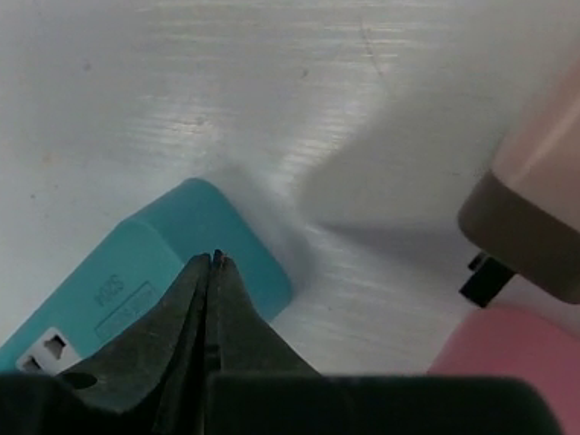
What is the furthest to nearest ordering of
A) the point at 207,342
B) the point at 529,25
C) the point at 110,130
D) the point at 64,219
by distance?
the point at 64,219, the point at 110,130, the point at 529,25, the point at 207,342

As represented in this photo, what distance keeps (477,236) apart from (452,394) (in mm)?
80

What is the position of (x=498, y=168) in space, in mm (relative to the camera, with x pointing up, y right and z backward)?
(8, 35, -105)

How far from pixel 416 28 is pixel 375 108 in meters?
0.021

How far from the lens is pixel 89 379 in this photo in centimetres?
7.4

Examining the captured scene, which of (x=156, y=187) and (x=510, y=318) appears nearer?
(x=510, y=318)

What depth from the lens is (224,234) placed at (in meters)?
0.169

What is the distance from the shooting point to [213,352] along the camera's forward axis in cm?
8.8

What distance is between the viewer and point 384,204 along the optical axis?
15.7 centimetres

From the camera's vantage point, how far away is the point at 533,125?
0.102m

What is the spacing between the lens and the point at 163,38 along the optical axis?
16.5cm

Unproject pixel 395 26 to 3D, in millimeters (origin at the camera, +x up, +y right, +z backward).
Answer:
(44, 24, -139)

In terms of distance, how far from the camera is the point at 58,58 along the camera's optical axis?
184mm

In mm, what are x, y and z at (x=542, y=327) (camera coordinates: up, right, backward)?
(-26, 59, -146)

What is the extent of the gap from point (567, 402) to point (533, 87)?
0.066 m

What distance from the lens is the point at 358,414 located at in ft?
0.109

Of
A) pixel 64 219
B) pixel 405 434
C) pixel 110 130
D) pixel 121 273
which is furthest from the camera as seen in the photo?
pixel 64 219

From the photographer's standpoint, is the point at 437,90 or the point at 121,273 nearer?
the point at 437,90

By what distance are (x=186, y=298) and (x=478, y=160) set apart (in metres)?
0.076

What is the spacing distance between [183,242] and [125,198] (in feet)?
0.146

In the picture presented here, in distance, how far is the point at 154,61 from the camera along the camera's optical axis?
16.9 cm

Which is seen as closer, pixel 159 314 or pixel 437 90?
pixel 159 314

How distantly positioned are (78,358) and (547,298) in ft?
0.441
